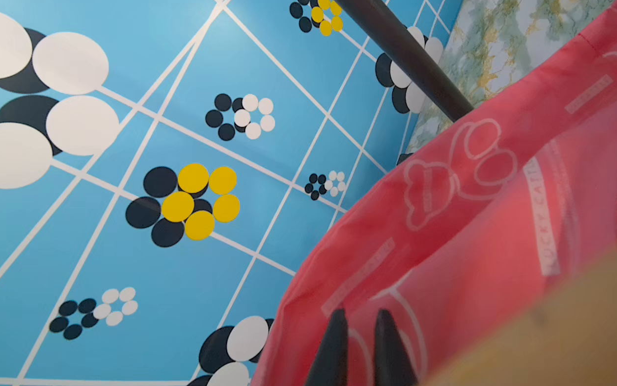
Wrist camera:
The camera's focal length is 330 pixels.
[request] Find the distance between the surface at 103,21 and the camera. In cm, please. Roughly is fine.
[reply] 35 cm
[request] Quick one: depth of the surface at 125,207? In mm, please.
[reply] 404 mm
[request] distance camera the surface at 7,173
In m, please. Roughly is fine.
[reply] 0.35 m
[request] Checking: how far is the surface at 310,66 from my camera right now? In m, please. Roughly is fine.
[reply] 0.48 m
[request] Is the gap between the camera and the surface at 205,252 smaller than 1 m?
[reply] yes
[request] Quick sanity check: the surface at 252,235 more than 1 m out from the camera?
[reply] no
